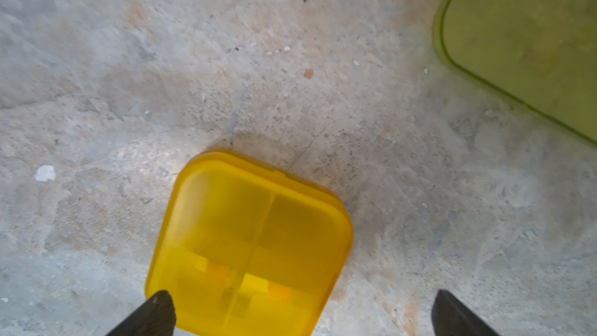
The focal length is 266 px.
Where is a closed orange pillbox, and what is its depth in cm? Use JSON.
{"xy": [252, 252], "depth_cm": 10.4}
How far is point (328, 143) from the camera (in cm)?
11.4
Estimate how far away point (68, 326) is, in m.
0.13
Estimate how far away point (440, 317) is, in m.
0.09
